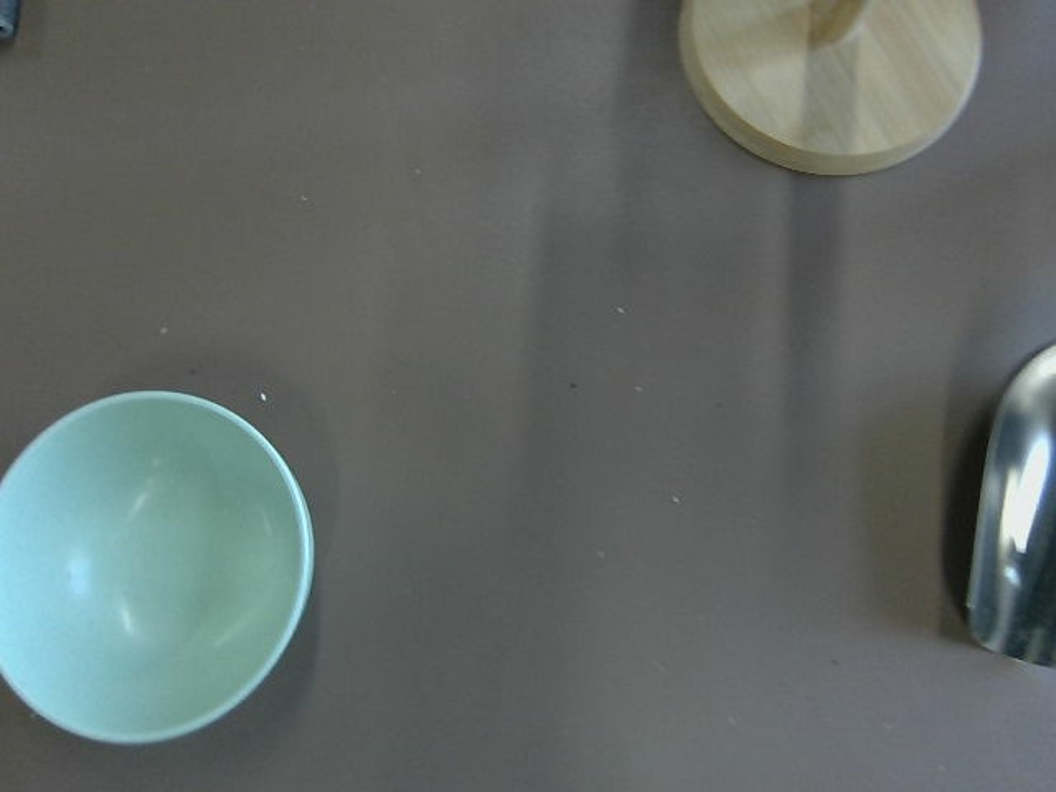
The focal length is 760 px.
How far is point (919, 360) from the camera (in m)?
0.36
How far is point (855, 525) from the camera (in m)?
0.35
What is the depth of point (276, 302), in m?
0.38
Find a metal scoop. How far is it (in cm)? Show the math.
Pixel: (1017, 512)
Edges: (1010, 380), (1010, 657)
Span in the image = 657 - 380 = 277 px
True span ≈ 11.9 cm
Depth = focal length * true span / span in the image = 760 * 11.9 / 277 = 32.6 cm
